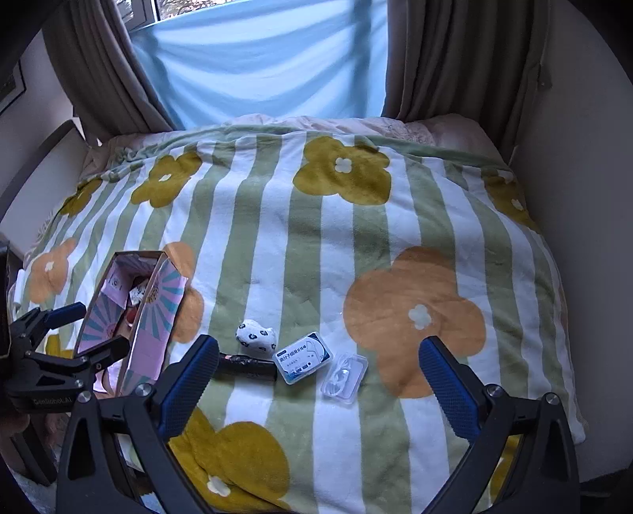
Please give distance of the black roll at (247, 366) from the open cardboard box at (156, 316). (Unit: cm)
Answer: 18.7 centimetres
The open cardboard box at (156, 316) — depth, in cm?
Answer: 36.0 centimetres
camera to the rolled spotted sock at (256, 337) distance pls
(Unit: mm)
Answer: 382 millimetres
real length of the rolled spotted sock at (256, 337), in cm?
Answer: 6.9 centimetres
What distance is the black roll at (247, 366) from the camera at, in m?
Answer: 0.366 metres
